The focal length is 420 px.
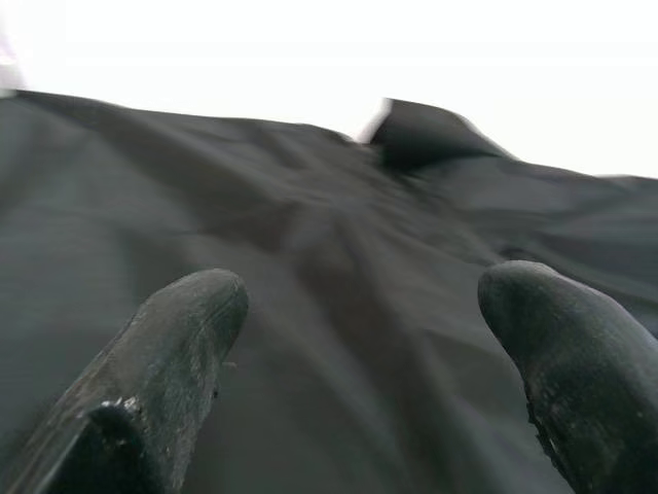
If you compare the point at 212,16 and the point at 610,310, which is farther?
the point at 212,16

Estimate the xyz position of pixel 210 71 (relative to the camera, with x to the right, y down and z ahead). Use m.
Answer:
(-0.142, -0.203, 0.506)

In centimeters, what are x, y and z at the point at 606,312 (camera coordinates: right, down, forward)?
(4.6, 1.2, 6.8)

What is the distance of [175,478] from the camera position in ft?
0.221

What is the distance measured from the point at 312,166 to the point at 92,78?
0.280 meters

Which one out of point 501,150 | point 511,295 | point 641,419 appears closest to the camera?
point 641,419

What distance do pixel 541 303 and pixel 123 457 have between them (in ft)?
0.238

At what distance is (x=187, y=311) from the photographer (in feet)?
0.242

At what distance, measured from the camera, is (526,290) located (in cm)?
8.2

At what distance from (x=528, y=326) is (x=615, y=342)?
1.8 cm

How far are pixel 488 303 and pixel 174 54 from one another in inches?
19.79

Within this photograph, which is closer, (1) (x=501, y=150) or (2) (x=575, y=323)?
(2) (x=575, y=323)

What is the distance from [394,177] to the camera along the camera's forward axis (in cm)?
44.5

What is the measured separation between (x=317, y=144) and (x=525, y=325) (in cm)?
43.5

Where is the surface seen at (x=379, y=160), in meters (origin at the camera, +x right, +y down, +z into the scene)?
(0.059, -0.089, 0.470)

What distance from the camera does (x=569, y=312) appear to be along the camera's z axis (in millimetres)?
71

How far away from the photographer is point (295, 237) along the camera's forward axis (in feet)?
0.843

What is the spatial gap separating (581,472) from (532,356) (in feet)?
0.065

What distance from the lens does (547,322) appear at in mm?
75

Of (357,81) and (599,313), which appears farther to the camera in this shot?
(357,81)

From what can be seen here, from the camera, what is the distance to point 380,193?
38.7 cm

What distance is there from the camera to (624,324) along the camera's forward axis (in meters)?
0.065

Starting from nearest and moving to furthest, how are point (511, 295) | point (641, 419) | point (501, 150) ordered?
point (641, 419)
point (511, 295)
point (501, 150)
